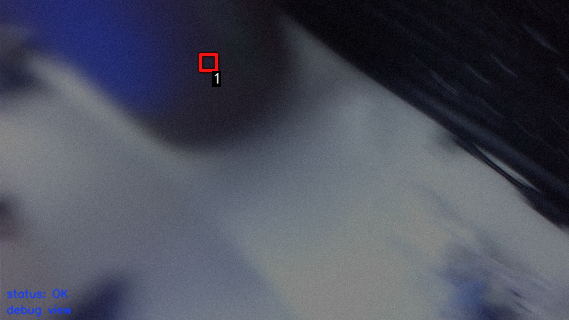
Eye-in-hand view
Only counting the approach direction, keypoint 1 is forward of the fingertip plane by 21.7 cm.
